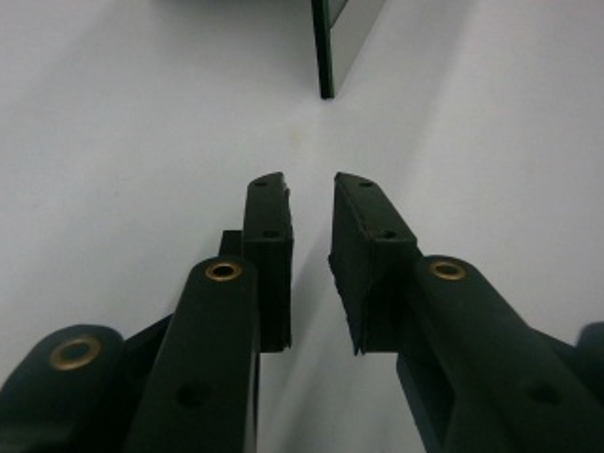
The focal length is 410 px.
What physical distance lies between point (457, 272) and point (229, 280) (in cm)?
4.2

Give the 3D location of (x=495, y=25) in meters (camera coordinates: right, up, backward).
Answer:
(0.088, 0.091, -0.189)

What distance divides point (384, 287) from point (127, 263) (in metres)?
0.08

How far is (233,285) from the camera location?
0.07 meters

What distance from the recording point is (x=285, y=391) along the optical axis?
11.2 centimetres

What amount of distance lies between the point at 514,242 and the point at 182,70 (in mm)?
137

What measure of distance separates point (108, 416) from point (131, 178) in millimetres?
97

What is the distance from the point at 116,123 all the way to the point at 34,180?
33 mm

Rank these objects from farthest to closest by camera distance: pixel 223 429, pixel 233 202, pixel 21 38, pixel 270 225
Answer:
pixel 21 38 > pixel 233 202 > pixel 270 225 > pixel 223 429

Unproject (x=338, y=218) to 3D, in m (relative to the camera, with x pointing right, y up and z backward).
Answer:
(0.009, 0.002, -0.100)

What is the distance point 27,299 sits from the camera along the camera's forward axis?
114mm

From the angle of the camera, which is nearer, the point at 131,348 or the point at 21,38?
the point at 131,348

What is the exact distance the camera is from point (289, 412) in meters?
0.11

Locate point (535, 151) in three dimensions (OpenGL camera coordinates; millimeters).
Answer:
(89, 28, -160)

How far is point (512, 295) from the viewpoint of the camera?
5.22 inches

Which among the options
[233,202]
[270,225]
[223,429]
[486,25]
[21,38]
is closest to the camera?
[223,429]

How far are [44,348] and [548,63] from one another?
210 mm

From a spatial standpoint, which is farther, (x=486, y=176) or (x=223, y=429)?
(x=486, y=176)

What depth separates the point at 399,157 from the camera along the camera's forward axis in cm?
15.2

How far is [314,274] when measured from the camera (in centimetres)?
12.8

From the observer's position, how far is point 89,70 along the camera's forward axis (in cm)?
15.4

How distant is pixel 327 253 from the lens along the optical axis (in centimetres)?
13.1
